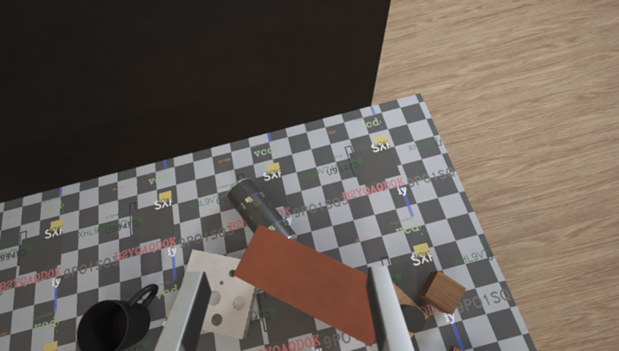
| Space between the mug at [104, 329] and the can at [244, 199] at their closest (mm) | 164 millimeters |
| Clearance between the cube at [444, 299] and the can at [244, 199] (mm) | 206 millimeters |
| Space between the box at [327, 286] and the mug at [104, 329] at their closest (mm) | 182 millimeters |
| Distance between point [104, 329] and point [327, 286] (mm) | 418 millimeters |
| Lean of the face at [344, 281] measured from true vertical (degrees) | 90° |
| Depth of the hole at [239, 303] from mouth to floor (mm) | 5 millimeters |
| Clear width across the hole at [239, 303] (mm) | 20 millimeters |
